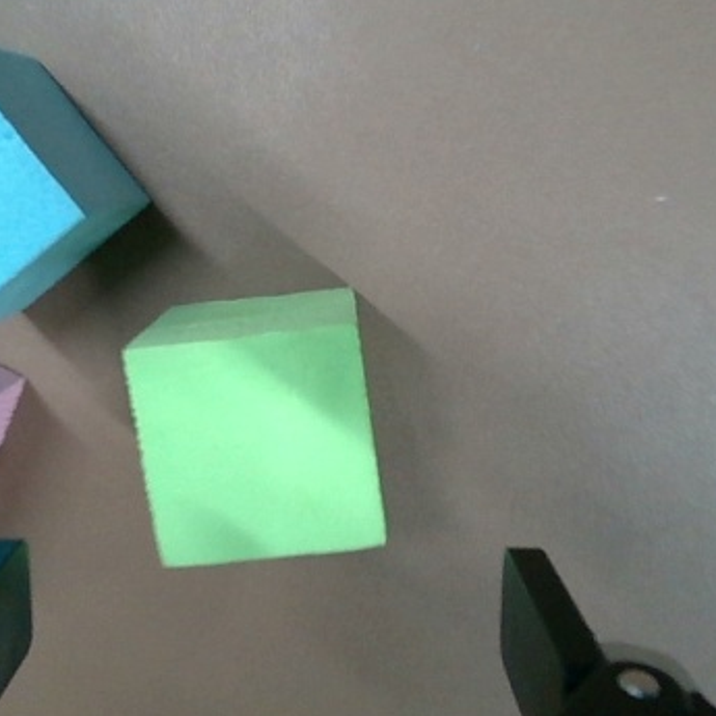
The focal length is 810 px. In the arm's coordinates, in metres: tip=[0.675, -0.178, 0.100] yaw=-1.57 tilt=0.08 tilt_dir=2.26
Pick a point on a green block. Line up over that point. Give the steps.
Green block: at (254, 428)
Where the gripper would land: (288, 501)
Error right in the image: about -0.009 m
Error up in the image: about 0.019 m
Image right, in the arm's axes = (cos(yaw), sin(yaw)) = (cos(-1.57), sin(-1.57)) = (0.001, -1.000)
Image up, in the arm's axes = (-sin(yaw), cos(yaw)) = (1.000, 0.001)
Move = error right * image right + error up * image up = -0.009 * (0.001, -1.000) + 0.019 * (1.000, 0.001) = (0.019, 0.009) m
Target = tip + move = (0.675, -0.178) + (0.019, 0.009) = (0.694, -0.169) m
Distance to move = sqrt(0.019^2 + 0.009^2) = 0.021 m
Already lined up (within 0.02 m)? 0.021 >= 0.02, so no
